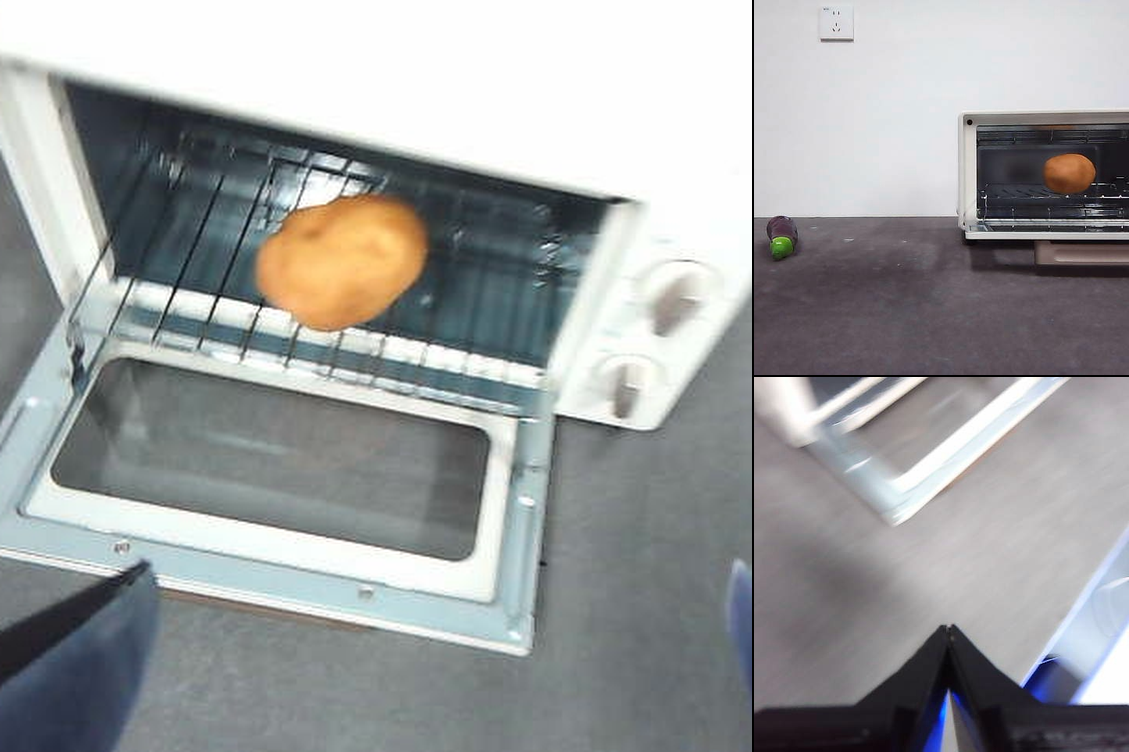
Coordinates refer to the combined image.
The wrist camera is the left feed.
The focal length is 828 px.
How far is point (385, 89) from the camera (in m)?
0.361
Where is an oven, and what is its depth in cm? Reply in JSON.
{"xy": [406, 76], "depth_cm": 36.7}
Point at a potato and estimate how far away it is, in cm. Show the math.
Pixel: (342, 260)
Edge pixels: (257, 288), (426, 238)
Apparent size = sqrt((426 - 257)^2 + (288 - 238)^2) = 176 px
Actual size: about 9.0 cm
Distance from the camera = focal length * actual size / apparent size = 828 * 9.0 / 176 = 42.3 cm
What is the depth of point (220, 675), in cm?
42.0
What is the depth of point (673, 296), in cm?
39.6
